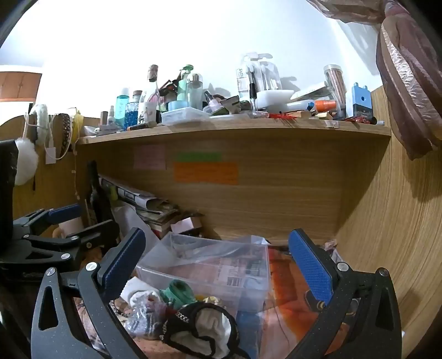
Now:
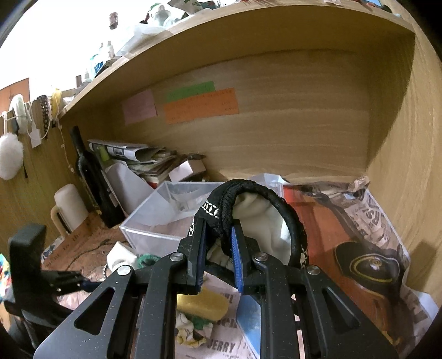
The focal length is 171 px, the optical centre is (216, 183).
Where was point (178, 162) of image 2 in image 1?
[181, 217]
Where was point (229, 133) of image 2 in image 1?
[226, 199]
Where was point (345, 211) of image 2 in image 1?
hidden
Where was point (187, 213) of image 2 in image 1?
[184, 261]
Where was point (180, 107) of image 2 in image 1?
[188, 169]
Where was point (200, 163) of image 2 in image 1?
[198, 220]
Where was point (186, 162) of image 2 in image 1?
[189, 219]
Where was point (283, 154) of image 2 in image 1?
[268, 221]
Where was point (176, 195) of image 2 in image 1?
[176, 245]
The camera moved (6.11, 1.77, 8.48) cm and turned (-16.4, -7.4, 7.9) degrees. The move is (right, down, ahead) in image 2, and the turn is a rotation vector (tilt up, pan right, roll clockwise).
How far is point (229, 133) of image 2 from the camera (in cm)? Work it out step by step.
In image 1: (226, 199)
Lens distortion: small
Corrected for the turn = (226, 199) rotated by (16.4, 7.4, -7.9) degrees = (248, 146)
Disparity in x = 248 - 229 = 19 px
Pixels from centre = 248 - 216 = 32 px
Depth = (focal length * move right - pixels from centre * move ahead) / disparity = (171 * 6.11 - 32 * 8.48) / 19 = (1044.81 - 271.36) / 19 = 773.45 / 19 = 40.7 cm
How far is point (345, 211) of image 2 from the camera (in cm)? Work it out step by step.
In image 1: hidden, so can't triangulate
Depth by eye: about 28.1 cm
